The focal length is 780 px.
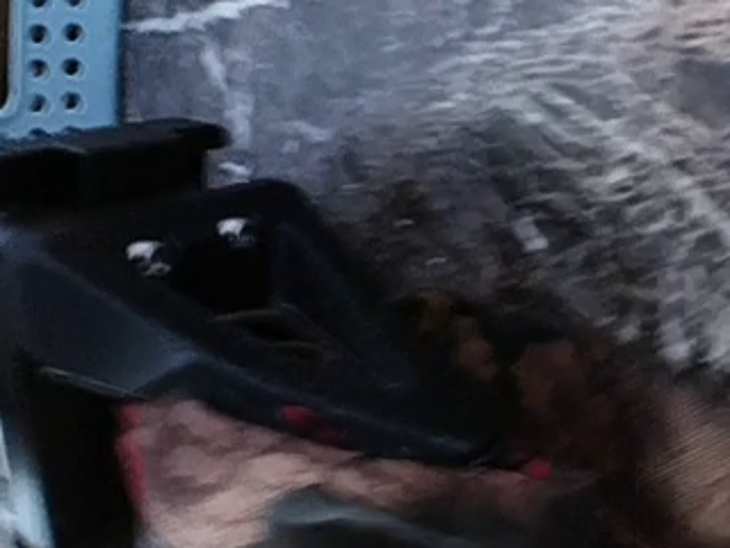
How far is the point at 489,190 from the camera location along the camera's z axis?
0.13 metres

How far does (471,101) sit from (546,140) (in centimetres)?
1.9

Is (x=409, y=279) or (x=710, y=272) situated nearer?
(x=710, y=272)

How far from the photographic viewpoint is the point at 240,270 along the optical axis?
14.6 centimetres

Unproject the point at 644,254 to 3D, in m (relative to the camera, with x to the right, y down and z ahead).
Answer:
(0.037, -0.003, 0.099)

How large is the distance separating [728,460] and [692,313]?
20 mm

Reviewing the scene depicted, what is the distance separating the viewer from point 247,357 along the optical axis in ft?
0.37

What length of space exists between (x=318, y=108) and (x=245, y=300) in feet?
0.17

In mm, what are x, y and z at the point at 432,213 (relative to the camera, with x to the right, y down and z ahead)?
(12, -11, 140)

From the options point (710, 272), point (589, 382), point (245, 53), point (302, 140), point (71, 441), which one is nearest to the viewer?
point (710, 272)

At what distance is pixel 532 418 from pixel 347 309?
0.04m

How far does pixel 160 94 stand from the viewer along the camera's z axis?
0.917 ft

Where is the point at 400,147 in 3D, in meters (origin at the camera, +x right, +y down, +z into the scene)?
(0.007, -0.024, 0.147)

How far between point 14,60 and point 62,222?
8.39 inches

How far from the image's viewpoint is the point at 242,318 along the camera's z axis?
0.471ft

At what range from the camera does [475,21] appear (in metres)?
0.12

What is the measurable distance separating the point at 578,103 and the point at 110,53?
0.27 m

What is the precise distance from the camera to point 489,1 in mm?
119

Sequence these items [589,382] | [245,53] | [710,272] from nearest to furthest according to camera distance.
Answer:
[710,272]
[589,382]
[245,53]

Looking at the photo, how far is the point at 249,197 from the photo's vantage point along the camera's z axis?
0.15 meters

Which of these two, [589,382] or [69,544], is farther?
[69,544]

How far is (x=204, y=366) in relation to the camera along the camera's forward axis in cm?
11.1

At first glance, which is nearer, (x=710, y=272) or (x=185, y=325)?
(x=710, y=272)
